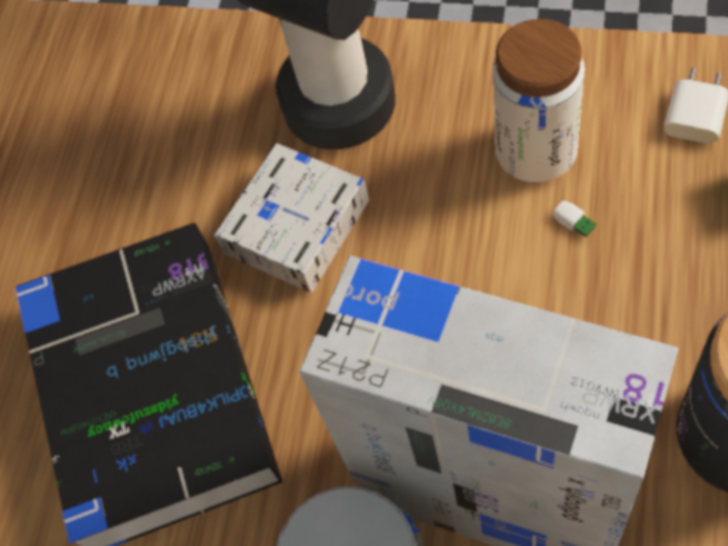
**Which of the jar at (537, 99) or the box at (489, 412) is the shorter distance from the camera?**
The box is closer.

**depth from camera for the point at (261, 249)**
The camera is 73.5 centimetres from the point at (261, 249).

**Give the depth of the point at (514, 148) relative to the camera.**
It's about 73.0 centimetres away.

**Which object lies further away from the lens, the point at (413, 474) or the point at (527, 290)?**
That's the point at (527, 290).

**How far is the box at (489, 412) located from the jar at (537, 99)?**
About 28.9 centimetres.

**What's the z-distance of the point at (22, 385) from the camera?**
It's about 74.4 centimetres away.

**What is the depth value of the point at (668, 178)?**
Roughly 75.2 centimetres.

**what is distance between the point at (166, 400) and the point at (413, 474)**
Straight line: 19.9 centimetres.

